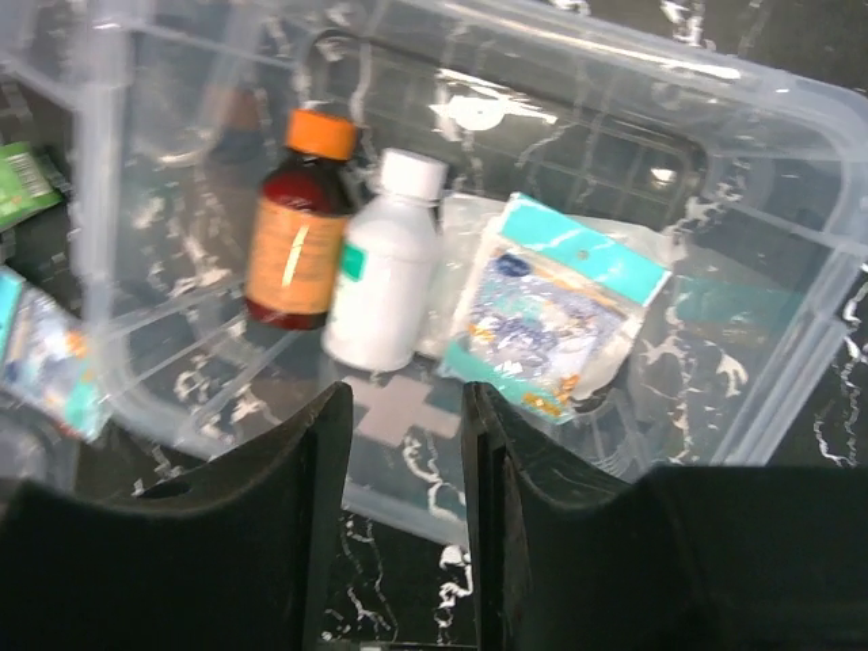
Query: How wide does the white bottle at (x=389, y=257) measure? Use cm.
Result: About 4.1cm across.
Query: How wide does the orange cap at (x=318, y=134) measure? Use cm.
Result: About 1.8cm across.
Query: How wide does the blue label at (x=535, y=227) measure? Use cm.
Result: About 1.9cm across.
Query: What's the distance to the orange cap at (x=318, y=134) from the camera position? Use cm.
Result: Depth: 23.3cm.
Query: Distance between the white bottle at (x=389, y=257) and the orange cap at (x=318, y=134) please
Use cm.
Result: About 6.2cm apart.
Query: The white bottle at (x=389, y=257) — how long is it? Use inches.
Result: Probably 4.0in.
